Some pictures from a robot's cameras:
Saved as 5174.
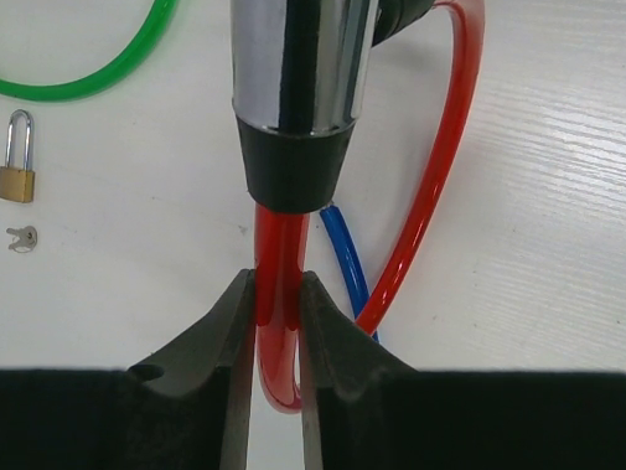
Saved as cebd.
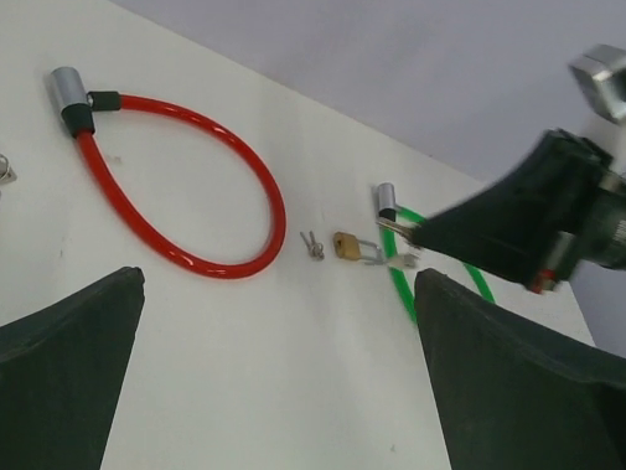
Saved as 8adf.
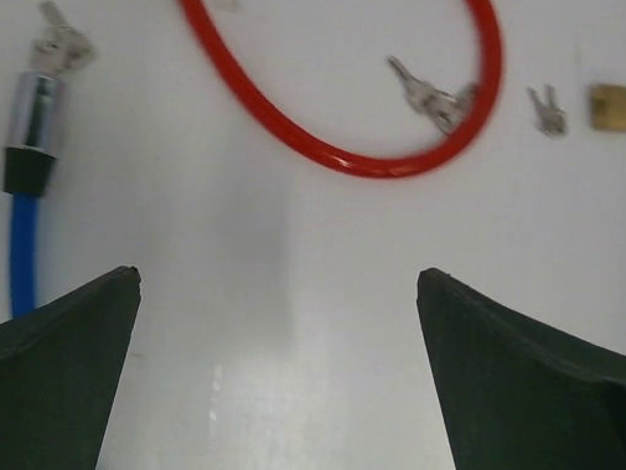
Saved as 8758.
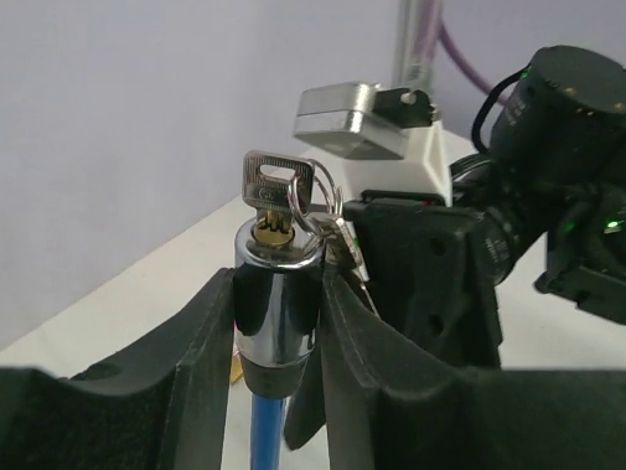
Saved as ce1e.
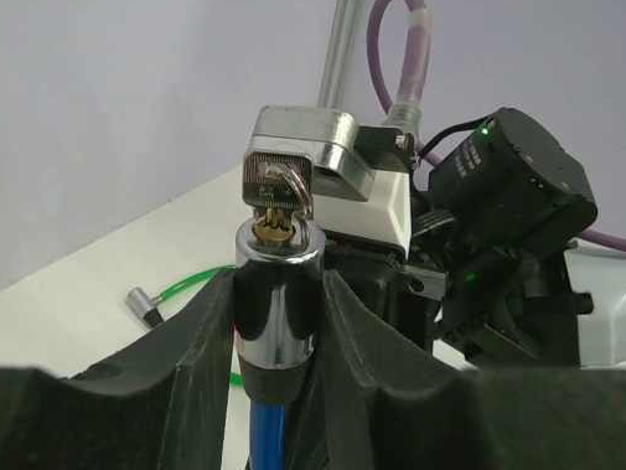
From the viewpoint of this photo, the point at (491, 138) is 22.6 centimetres away.
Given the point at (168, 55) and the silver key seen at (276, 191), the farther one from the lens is the point at (168, 55).
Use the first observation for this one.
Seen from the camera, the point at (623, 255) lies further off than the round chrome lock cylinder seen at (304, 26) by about 18.1 centimetres.
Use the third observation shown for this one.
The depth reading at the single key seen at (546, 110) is 31.7 centimetres.
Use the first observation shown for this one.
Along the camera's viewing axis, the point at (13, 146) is 37.7 centimetres out.
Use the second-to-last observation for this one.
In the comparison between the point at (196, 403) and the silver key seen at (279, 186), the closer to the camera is the point at (196, 403).
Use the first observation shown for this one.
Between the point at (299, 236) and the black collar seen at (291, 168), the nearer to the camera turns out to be the black collar seen at (291, 168).
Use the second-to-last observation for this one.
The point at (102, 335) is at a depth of 58.9 centimetres.
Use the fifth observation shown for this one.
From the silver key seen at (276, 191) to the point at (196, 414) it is 6.0 centimetres.
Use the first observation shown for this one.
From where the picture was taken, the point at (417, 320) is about 29.6 centimetres away.
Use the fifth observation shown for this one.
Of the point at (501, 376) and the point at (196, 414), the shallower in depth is the point at (501, 376).
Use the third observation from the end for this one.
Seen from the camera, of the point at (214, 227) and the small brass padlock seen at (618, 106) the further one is the small brass padlock seen at (618, 106).
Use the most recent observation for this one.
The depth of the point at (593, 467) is 3.2 centimetres.
